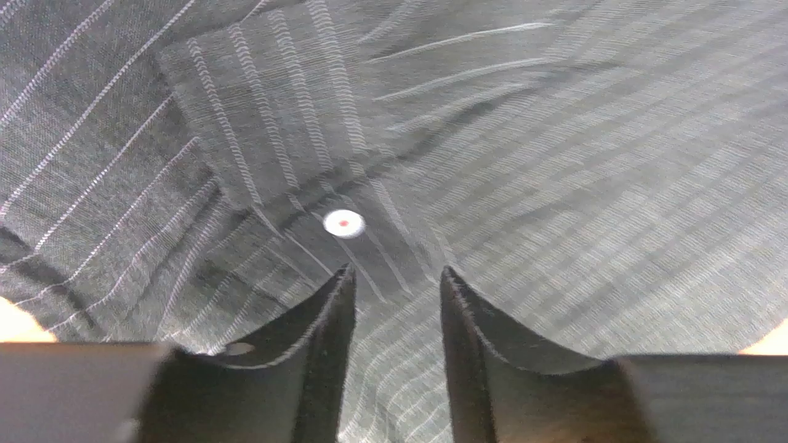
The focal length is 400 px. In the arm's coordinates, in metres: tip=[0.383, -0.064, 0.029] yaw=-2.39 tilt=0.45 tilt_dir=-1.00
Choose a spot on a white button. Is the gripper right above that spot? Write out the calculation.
White button: at (343, 223)
Where the gripper would land: (394, 256)
Error right in the image ≈ -0.020 m
Error up in the image ≈ 0.017 m
Image right, in the arm's axes = (cos(yaw), sin(yaw)) = (cos(-2.39), sin(-2.39)) = (-0.731, -0.683)
Image up, in the arm's axes = (-sin(yaw), cos(yaw)) = (0.683, -0.731)
Move = error right · image right + error up · image up = -0.020 · (-0.731, -0.683) + 0.017 · (0.683, -0.731) = (0.026, 0.001) m
Target = tip + move = (0.383, -0.064) + (0.026, 0.001) = (0.409, -0.063) m
Distance to move = √(0.026² + 0.001²) = 0.026 m
Lined up (within 0.02 m)? 0.026 ≥ 0.02, so no
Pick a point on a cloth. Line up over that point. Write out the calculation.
Cloth: at (543, 136)
Where the gripper would land: (394, 256)
Error right in the image ≈ 0.056 m
Error up in the image ≈ 0.049 m
Image right, in the arm's axes = (cos(yaw), sin(yaw)) = (cos(-2.39), sin(-2.39)) = (-0.731, -0.683)
Image up, in the arm's axes = (-sin(yaw), cos(yaw)) = (0.683, -0.731)
Move = error right · image right + error up · image up = 0.056 · (-0.731, -0.683) + 0.049 · (0.683, -0.731) = (-0.007, -0.074) m
Target = tip + move = (0.383, -0.064) + (-0.007, -0.074) = (0.376, -0.138) m
Distance to move = √((-0.007)² + (-0.074)²) = 0.074 m
Lined up before moving (within 0.02 m)? 0.074 ≥ 0.02, so no
